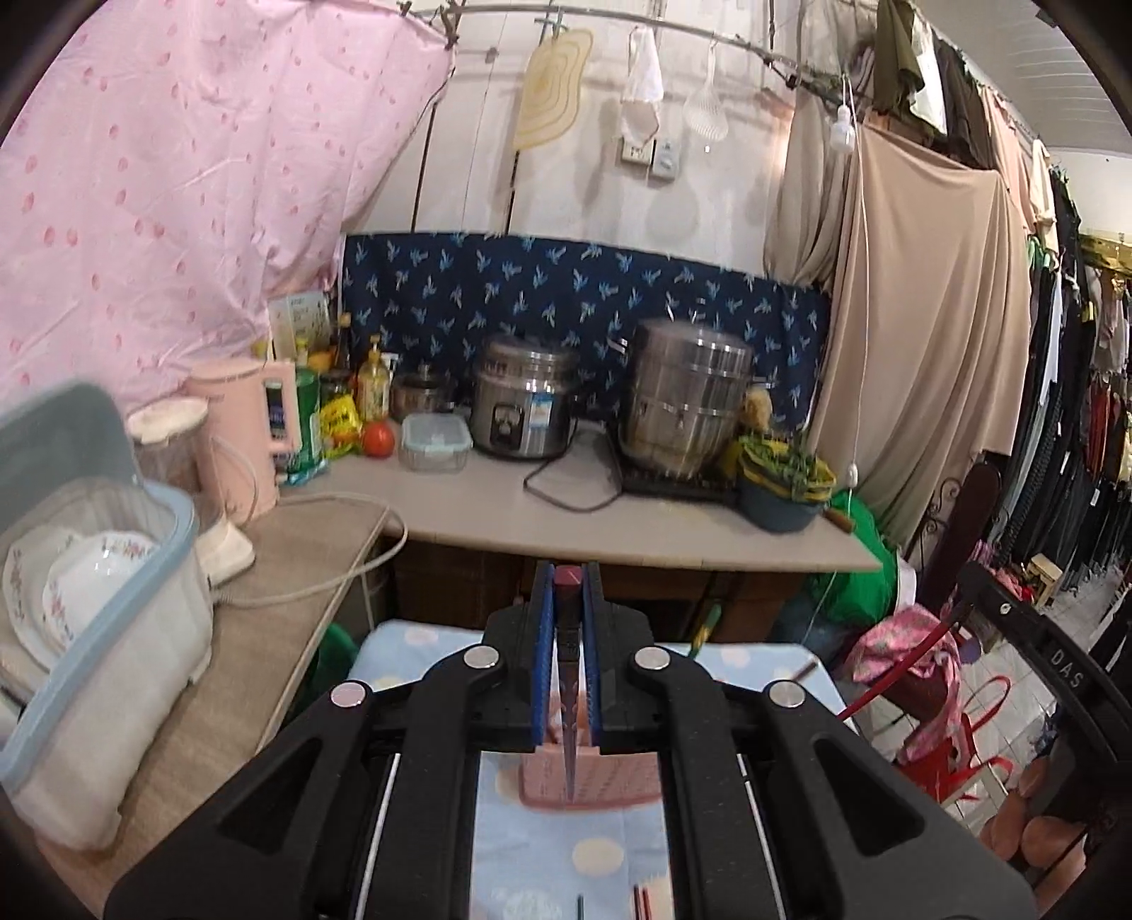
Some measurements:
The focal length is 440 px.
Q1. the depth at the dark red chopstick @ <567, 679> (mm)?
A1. From the lens, the dark red chopstick @ <567, 679> is about 110 mm away.

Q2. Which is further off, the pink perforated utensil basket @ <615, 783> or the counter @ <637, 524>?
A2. Of the pink perforated utensil basket @ <615, 783> and the counter @ <637, 524>, the more distant from the viewpoint is the counter.

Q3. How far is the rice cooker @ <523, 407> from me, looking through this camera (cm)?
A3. The camera is separated from the rice cooker @ <523, 407> by 93.7 cm.

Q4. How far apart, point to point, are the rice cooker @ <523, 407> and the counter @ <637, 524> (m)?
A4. Measured in 3D, the distance from the rice cooker @ <523, 407> to the counter @ <637, 524> is 0.346 m.

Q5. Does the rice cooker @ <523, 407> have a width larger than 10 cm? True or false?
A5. true

